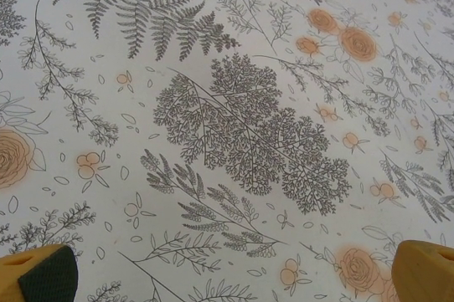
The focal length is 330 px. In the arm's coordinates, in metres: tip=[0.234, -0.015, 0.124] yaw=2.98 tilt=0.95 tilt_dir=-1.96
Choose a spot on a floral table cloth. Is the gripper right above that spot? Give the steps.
Floral table cloth: pixel (234, 130)
Spot straight below the gripper: (177, 283)
Gap right in the picture ≈ 0.036 m
Gap up in the picture ≈ 0.103 m
Picture right, in the arm's axes = (cos(yaw), sin(yaw)) = (cos(2.98), sin(2.98)) = (-0.987, 0.161)
Picture up, in the arm's axes = (-sin(yaw), cos(yaw)) = (-0.161, -0.987)
Move = gap right * picture right + gap up * picture up = 0.036 * (-0.987, 0.161) + 0.103 * (-0.161, -0.987) = (-0.052, -0.096) m
Goal = tip + move = (0.234, -0.015) + (-0.052, -0.096) = (0.182, -0.111) m
Distance to move = sqrt((-0.052)^2 + (-0.096)^2) = 0.109 m
Lined up (within 0.02 m)? 0.109 >= 0.02, so no
